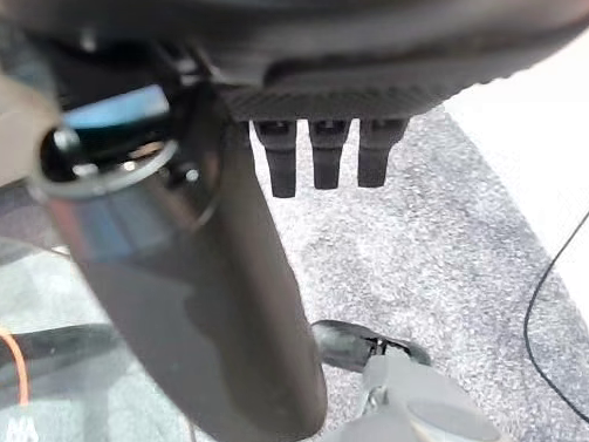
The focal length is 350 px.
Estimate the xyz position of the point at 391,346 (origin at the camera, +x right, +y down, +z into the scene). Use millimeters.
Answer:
(145, 188, 536)

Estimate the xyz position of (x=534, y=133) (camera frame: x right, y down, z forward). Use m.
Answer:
(0.416, -0.153, 0.618)

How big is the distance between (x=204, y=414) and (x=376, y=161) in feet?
0.317

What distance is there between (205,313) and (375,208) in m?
0.573

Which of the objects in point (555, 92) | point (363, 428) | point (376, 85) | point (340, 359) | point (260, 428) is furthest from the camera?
point (555, 92)

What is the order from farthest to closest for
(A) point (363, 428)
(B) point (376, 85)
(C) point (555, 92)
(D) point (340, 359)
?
(C) point (555, 92) → (D) point (340, 359) → (A) point (363, 428) → (B) point (376, 85)

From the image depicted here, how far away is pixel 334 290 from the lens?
588 millimetres

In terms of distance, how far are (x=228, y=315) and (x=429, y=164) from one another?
0.622m

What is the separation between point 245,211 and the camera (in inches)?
2.77

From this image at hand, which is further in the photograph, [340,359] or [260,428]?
[340,359]

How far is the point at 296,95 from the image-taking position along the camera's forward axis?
0.225 ft

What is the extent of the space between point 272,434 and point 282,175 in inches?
3.51

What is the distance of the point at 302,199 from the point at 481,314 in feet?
1.118

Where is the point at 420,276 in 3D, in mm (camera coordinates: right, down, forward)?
(203, 88, 576)

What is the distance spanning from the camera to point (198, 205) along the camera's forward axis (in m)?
0.061

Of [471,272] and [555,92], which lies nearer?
[471,272]

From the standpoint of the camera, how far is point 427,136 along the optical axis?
643mm

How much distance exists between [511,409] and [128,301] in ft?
1.977

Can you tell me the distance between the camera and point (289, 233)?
62.6 cm

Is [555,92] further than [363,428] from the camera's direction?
Yes

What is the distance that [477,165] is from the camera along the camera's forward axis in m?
0.615

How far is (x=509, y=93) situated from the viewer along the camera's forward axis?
2.124 ft

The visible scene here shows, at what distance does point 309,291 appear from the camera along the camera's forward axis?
593mm
